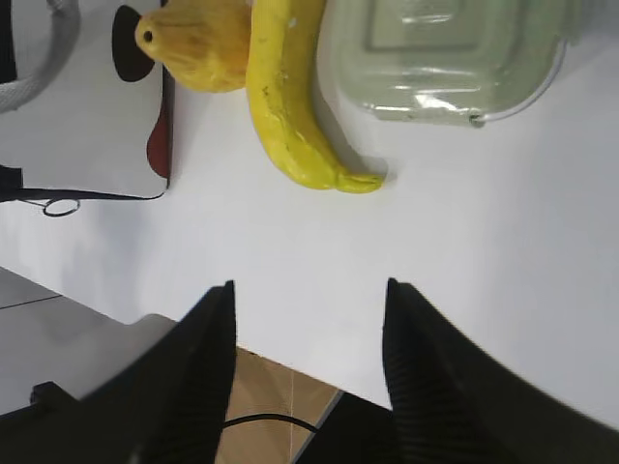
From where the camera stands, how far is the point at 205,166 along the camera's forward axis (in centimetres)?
38.6

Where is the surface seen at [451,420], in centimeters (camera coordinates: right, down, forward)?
(2.1, 3.1, 7.1)

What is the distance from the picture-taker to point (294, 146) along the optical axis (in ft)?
0.933

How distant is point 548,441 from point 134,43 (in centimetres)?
37.8

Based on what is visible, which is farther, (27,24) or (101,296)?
(101,296)

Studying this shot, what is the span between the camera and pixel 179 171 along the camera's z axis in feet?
1.341

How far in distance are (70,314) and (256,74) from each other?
111.9 cm

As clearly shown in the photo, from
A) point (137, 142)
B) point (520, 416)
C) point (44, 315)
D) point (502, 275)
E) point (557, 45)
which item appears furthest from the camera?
point (44, 315)

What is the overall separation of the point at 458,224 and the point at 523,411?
0.198m

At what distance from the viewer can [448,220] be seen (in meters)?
0.261

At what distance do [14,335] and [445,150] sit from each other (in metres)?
1.158

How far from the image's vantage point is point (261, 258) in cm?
35.4

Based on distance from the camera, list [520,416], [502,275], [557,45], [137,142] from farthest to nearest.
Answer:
[137,142] > [502,275] > [557,45] > [520,416]

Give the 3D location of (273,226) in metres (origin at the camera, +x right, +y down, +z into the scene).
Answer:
(-0.028, 0.009, 0.344)

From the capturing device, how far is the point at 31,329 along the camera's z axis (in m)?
1.117

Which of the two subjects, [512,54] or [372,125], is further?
[372,125]

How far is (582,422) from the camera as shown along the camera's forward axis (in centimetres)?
6.4

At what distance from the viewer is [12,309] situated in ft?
3.631

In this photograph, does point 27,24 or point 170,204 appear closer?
point 27,24

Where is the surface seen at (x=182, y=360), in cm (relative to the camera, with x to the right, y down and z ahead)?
(-2.2, 2.5, 8.3)

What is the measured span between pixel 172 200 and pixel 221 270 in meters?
0.082

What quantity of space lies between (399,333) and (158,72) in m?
0.349

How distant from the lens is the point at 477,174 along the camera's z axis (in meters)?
0.249
